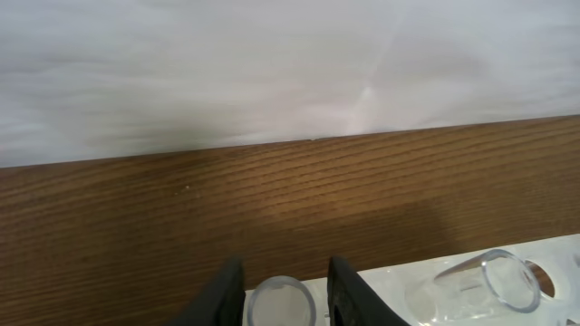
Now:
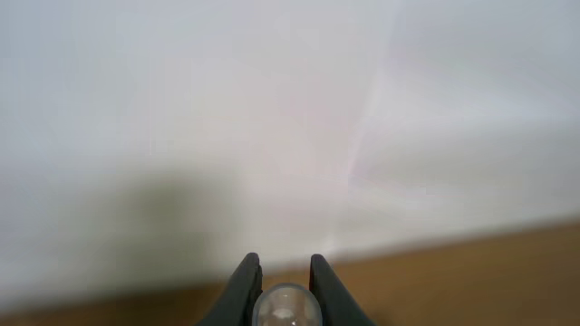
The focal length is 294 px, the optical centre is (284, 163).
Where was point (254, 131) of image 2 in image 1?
out of view
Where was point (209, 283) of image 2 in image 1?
[170, 160]
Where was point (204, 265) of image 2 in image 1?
[157, 127]
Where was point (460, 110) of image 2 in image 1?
out of view
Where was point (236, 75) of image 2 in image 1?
out of view
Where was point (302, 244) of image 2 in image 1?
[317, 103]
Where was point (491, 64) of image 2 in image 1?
out of view
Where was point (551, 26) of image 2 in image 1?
out of view
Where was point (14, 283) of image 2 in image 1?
out of view
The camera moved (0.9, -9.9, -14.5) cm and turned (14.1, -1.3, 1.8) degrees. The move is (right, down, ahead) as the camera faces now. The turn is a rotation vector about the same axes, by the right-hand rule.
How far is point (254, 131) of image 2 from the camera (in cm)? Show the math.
In image 1: out of view, so can't triangulate
Depth by eye ≈ 26.4 cm
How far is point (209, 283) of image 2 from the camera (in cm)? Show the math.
In image 1: (170, 160)
Lens distortion: small
Corrected for the turn = (170, 160) rotated by (-14.1, 1.3, -1.8) degrees = (175, 237)
Parallax in y = 237 − 283 = -46 px
Pixels from centre = 237 − 163 = 74 px
Depth = (focal length × move down − pixels from centre × move ahead) / parallax = (294 × (-9.9) − 74 × (-14.5)) / (-46) = (-2910.6 − (-1073)) / (-46) = -1837.6 / (-46) = 39.9 cm
